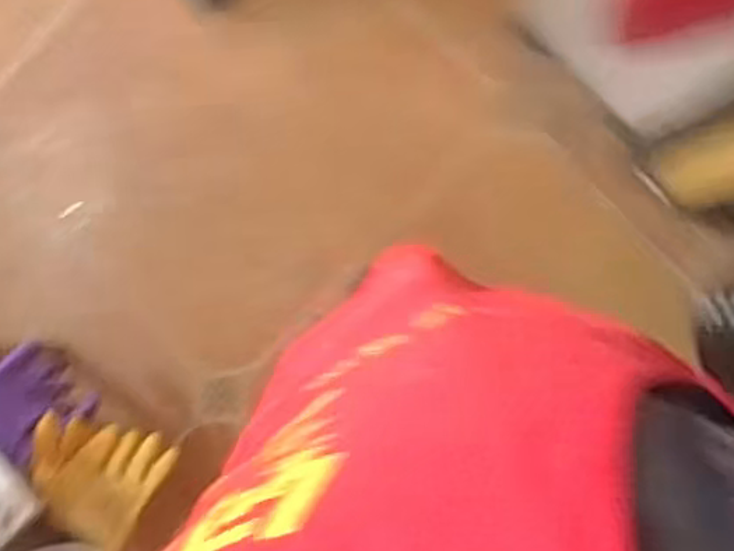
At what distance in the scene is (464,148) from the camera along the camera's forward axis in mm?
1462

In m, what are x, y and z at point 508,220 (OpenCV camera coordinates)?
(0.204, -0.078, 1.451)

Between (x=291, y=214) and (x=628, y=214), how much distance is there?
19.41 inches

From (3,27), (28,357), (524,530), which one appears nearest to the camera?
(524,530)

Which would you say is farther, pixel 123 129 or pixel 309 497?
pixel 123 129

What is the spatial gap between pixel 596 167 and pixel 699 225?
7.16 inches

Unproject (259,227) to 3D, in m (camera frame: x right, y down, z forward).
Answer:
(-0.173, -0.075, 1.500)

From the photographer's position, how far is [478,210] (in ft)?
4.791

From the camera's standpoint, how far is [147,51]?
4.860 feet

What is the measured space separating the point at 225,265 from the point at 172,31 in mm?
368

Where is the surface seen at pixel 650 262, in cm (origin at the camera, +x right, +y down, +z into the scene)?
(39.7, -1.5, 141.4)

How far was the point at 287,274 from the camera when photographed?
58.57 inches

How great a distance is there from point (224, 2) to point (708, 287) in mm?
831

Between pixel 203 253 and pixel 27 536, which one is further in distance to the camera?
pixel 203 253

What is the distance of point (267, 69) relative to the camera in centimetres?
148.2

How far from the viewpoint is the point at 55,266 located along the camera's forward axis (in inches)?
58.93

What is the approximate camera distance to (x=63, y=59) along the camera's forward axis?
1482 mm

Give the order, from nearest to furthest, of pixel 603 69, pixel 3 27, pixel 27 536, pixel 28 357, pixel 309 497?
pixel 309 497, pixel 27 536, pixel 28 357, pixel 603 69, pixel 3 27

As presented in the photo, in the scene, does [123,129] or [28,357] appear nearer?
[28,357]

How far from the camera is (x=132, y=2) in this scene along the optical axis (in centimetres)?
146.7

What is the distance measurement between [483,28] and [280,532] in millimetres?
1229

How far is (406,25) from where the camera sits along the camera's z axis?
1.460 metres

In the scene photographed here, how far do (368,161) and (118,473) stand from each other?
644 millimetres
